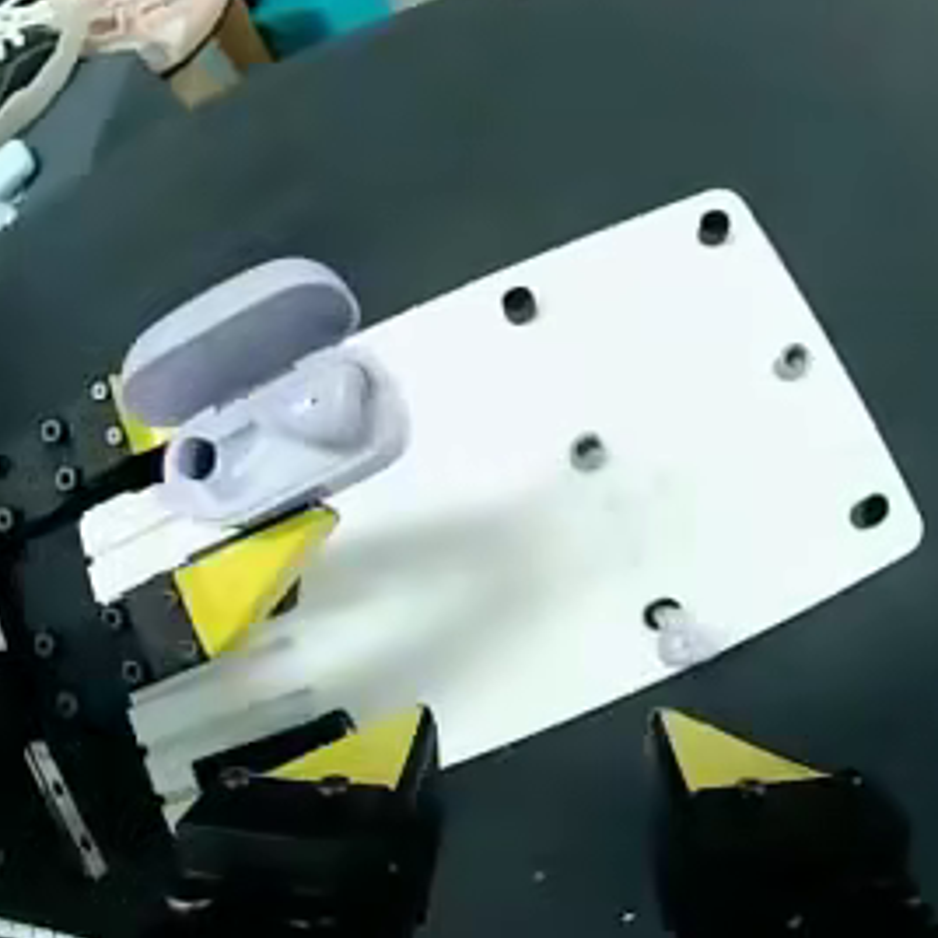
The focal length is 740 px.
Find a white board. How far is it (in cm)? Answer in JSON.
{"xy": [484, 582], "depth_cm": 24.4}
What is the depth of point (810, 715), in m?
0.231
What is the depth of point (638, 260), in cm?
27.2
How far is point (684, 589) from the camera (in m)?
0.238
